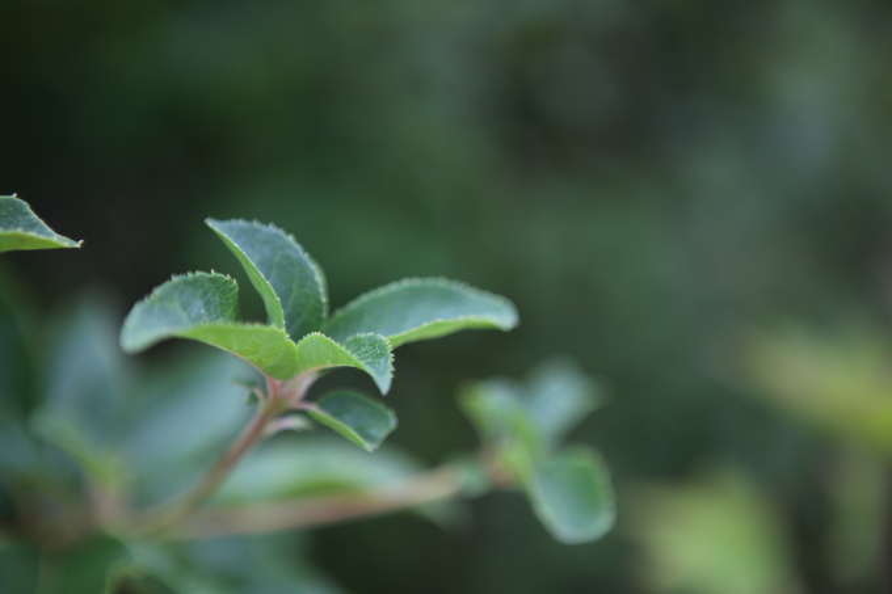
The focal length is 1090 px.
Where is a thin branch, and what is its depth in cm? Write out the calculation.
Location: (322, 509)
Edges: (167, 535), (461, 485)
Size in pixels = √((461 - 167)² + (535 - 485)²) = 298 px
Actual size ≈ 5.0 cm
Depth = focal length × actual size / size in pixels = 1090 × 5.0 / 298 = 18.3 cm
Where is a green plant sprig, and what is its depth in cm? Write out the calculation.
Location: (302, 337)
Edges: (125, 349), (514, 310)
Size in pixels = √((514 - 125)² + (349 - 310)²) = 391 px
Actual size ≈ 4.7 cm
Depth = focal length × actual size / size in pixels = 1090 × 4.7 / 391 = 13.1 cm
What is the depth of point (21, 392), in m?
0.194
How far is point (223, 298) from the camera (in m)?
0.124
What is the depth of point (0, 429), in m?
0.179
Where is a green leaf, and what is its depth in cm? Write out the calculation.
Location: (421, 311)
Edges: (323, 324), (513, 306)
Size in pixels = √((513 - 323)² + (324 - 306)²) = 191 px
Actual size ≈ 2.4 cm
Depth = focal length × actual size / size in pixels = 1090 × 2.4 / 191 = 13.7 cm
